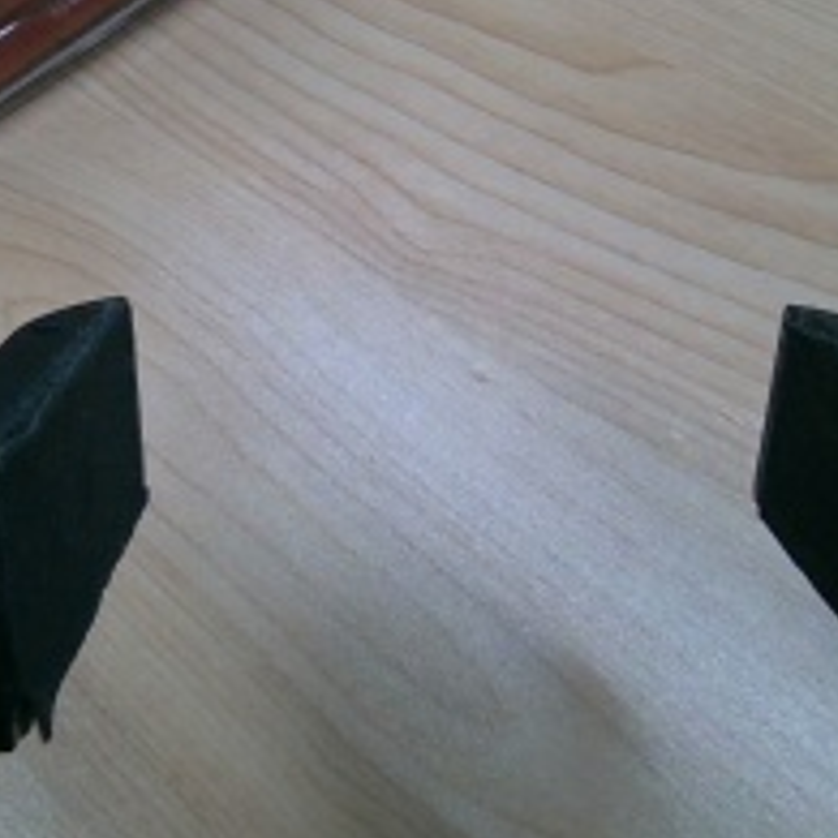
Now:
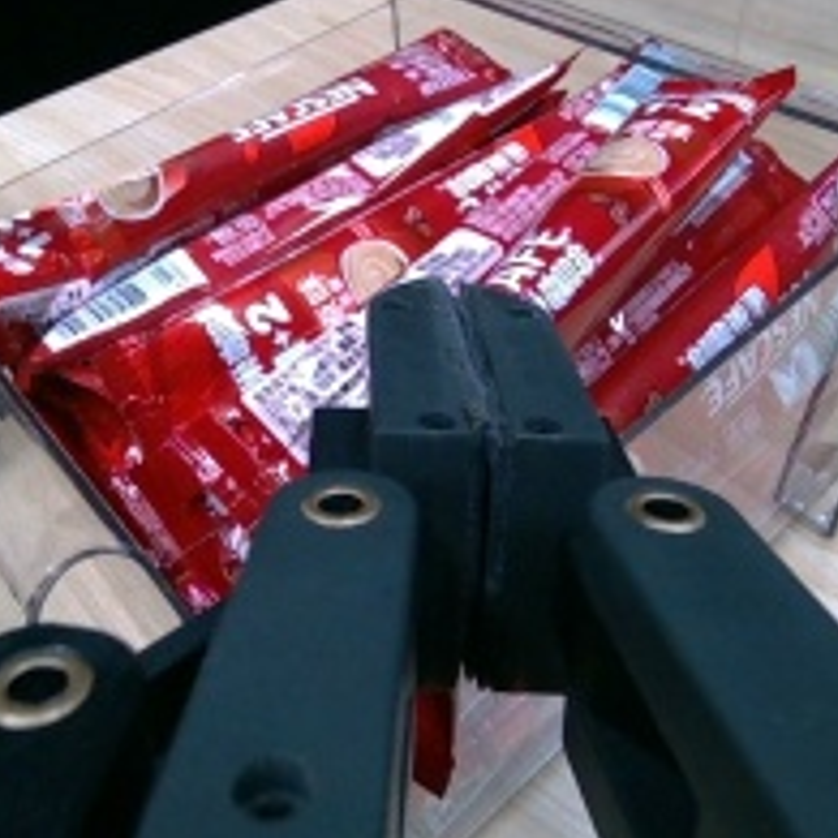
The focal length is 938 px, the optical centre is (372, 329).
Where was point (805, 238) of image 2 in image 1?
out of view
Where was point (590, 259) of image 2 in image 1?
out of view
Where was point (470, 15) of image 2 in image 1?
out of view
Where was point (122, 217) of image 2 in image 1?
out of view
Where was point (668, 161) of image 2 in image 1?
out of view
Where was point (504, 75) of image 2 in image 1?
out of view
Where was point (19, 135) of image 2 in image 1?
out of view
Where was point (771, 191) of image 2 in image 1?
out of view
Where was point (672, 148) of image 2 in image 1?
out of view
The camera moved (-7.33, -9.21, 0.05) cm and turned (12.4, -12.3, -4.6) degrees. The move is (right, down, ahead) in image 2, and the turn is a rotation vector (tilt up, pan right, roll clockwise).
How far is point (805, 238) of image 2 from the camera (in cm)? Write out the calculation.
In image 1: out of view, so can't triangulate
Depth by eye ≈ 17.3 cm
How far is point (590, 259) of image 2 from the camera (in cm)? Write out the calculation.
In image 1: out of view, so can't triangulate
Depth by eye ≈ 14.3 cm
